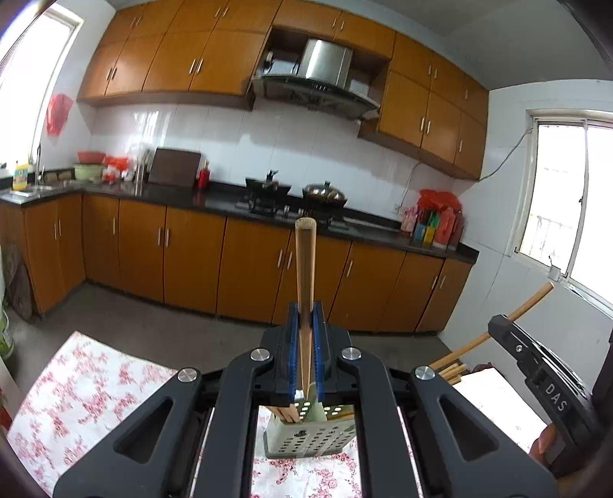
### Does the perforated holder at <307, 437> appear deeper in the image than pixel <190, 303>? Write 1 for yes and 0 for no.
0

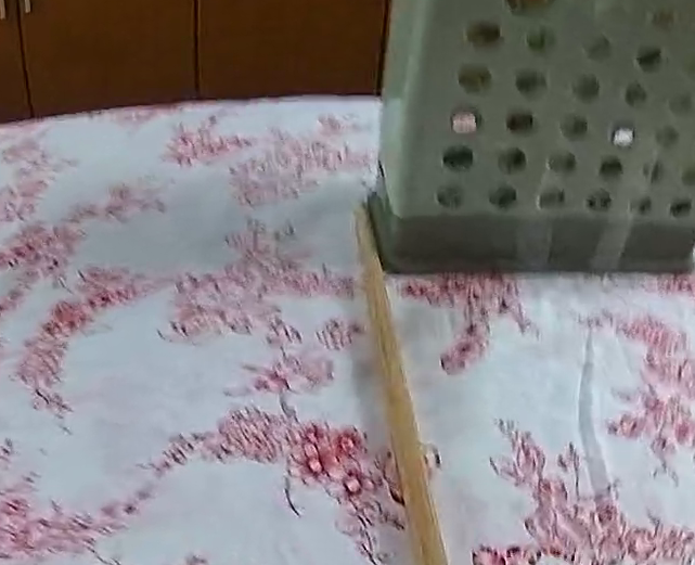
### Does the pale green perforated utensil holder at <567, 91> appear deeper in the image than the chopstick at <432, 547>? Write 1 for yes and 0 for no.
1

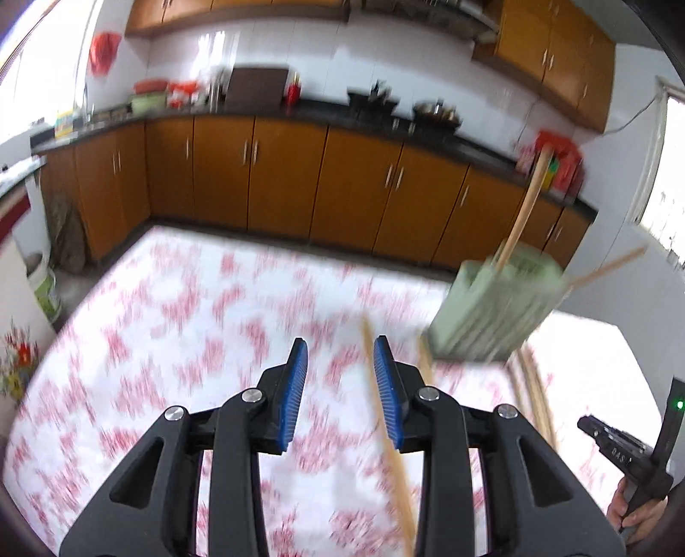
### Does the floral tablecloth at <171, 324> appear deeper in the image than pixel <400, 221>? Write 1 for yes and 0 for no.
0

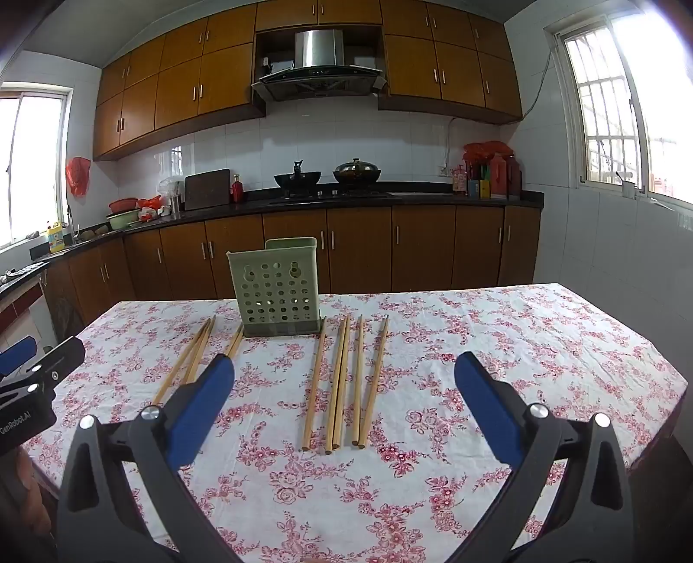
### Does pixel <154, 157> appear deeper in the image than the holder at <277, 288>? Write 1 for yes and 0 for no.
1

